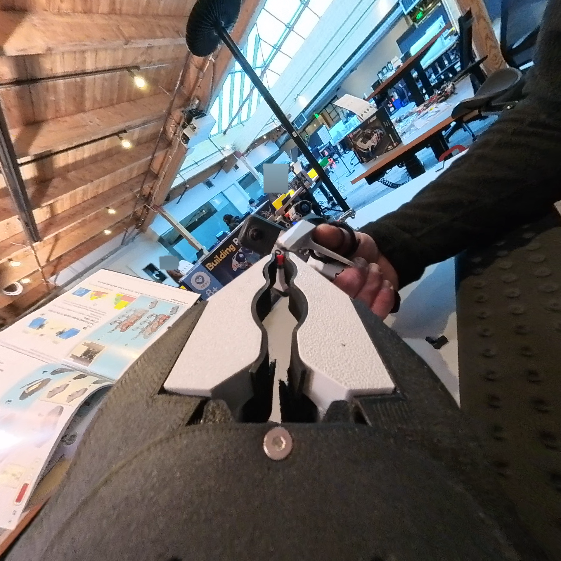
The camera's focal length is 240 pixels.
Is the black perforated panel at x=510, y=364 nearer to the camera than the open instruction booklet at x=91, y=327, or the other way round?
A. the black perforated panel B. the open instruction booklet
A. the black perforated panel
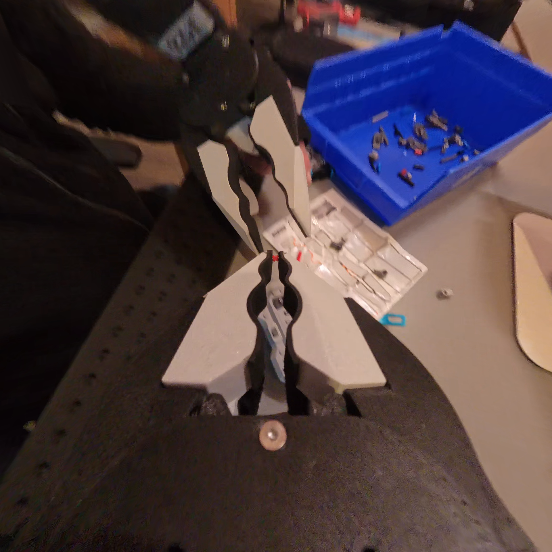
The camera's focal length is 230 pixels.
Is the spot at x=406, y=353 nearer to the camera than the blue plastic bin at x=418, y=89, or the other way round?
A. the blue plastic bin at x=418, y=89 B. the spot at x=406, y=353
B. the spot at x=406, y=353
